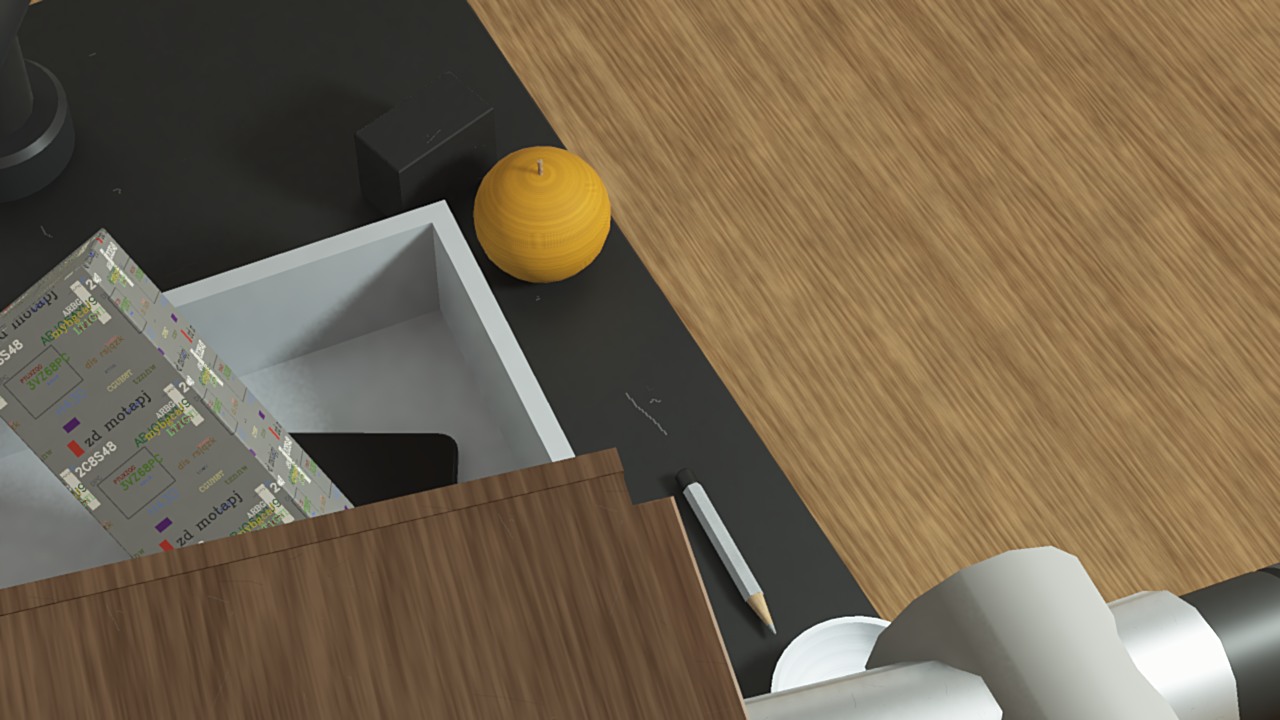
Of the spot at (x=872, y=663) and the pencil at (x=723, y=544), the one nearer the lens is the spot at (x=872, y=663).
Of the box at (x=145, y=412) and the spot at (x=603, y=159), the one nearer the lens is the box at (x=145, y=412).
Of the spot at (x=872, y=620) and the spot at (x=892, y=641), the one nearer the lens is the spot at (x=892, y=641).
